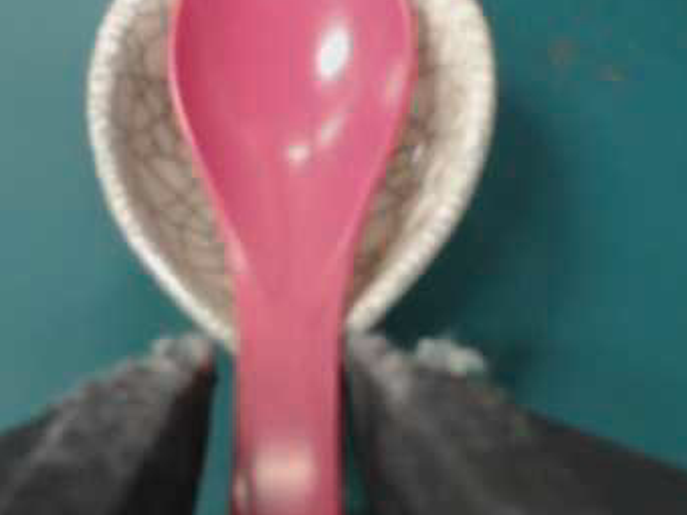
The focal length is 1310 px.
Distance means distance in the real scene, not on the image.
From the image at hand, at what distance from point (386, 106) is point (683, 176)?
0.202ft

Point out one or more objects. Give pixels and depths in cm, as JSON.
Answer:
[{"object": "small speckled dish", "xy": [142, 146], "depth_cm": 23.2}]

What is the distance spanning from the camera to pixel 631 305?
0.740 feet

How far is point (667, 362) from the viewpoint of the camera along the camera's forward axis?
0.22 metres

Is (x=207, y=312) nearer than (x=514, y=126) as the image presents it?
Yes

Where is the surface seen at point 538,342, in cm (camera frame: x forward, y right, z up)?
(22.0, 3.2, -1.4)

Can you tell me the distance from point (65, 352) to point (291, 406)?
48mm

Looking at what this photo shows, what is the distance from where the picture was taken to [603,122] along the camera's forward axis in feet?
0.84

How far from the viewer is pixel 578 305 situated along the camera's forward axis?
225 mm

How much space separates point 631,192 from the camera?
9.57 inches

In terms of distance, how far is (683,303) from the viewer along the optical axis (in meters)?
0.23

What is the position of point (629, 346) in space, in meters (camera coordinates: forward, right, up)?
(0.220, 0.047, -0.015)

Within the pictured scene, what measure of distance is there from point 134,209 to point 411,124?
0.167 feet

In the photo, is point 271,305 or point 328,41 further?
point 328,41

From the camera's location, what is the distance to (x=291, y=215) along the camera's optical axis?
0.684 ft

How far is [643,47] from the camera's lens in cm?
26.9

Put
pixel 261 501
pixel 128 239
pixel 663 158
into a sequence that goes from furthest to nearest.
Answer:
pixel 663 158
pixel 128 239
pixel 261 501

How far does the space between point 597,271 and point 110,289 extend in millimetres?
84
